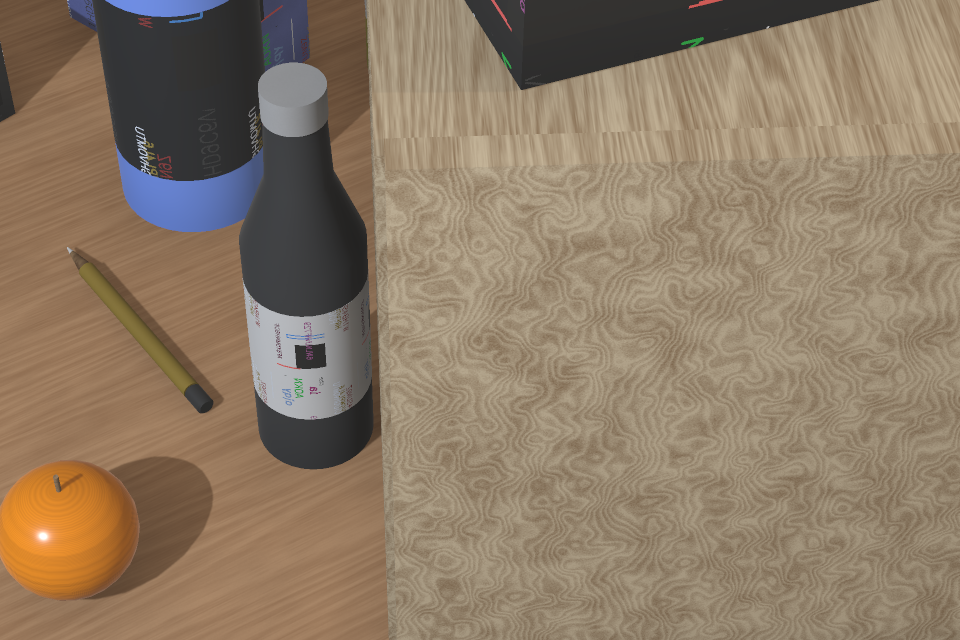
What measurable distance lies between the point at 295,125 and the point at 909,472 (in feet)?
0.985

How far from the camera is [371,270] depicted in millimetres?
1085

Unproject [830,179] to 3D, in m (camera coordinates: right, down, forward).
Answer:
(0.123, -0.049, 0.680)

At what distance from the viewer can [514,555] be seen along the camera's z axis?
0.835 metres

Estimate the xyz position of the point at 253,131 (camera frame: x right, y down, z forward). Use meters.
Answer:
(-0.126, -0.105, 1.076)

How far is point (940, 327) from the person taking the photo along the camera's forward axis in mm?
742

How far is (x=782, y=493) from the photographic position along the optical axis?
0.814 meters

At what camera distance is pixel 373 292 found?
1.073 m

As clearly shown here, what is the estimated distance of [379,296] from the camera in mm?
722

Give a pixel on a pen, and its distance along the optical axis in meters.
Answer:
[143, 334], 1.036 meters

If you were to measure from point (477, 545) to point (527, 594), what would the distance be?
0.146 feet

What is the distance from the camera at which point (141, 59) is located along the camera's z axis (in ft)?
3.323

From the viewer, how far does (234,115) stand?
3.456 ft

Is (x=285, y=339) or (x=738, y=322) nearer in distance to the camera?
(x=738, y=322)

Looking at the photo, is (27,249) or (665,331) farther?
(27,249)

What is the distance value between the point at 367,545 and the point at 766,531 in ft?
0.717

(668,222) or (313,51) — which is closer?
(668,222)

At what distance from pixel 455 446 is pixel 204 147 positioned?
0.346 meters
